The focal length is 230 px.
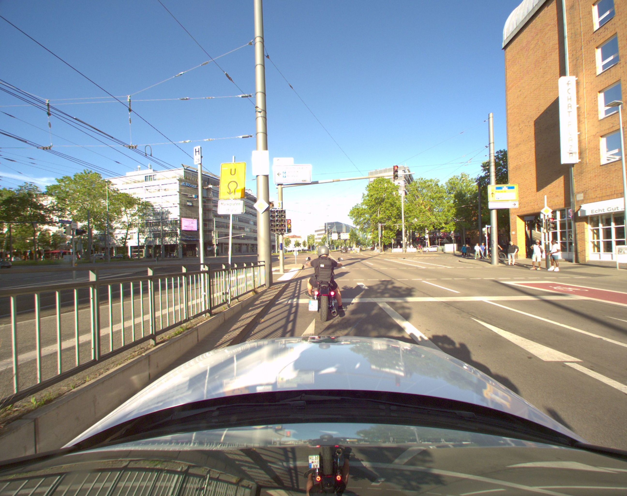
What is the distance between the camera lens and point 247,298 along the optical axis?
5777 millimetres

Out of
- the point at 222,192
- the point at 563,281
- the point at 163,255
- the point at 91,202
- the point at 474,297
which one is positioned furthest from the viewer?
the point at 163,255

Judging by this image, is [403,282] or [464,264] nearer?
[403,282]

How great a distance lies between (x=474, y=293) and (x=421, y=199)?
195 ft

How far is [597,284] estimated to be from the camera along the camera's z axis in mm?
8983

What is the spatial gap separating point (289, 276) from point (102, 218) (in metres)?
56.7

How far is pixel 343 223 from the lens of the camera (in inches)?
1475

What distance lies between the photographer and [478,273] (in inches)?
522

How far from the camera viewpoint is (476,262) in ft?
63.6

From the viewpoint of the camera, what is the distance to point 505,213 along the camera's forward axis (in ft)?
105

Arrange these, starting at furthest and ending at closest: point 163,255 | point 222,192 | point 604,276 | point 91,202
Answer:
point 163,255
point 91,202
point 604,276
point 222,192

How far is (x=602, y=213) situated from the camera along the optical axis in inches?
565

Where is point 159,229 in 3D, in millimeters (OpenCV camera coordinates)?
(-44781, -4715, 66288)

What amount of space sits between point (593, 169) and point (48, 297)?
78.9ft

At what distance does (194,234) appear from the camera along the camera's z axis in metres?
68.5

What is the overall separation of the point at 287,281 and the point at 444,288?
6.22m

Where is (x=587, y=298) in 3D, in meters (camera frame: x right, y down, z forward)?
(7.65, 1.44, 6.66)

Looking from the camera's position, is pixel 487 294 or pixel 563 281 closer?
pixel 487 294

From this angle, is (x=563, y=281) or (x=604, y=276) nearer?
(x=563, y=281)

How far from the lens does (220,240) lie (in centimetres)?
7590

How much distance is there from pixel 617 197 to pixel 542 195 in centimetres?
478

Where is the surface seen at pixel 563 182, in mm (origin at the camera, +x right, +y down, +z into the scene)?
(17657, -4552, 16899)

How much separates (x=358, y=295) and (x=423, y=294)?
2080 mm
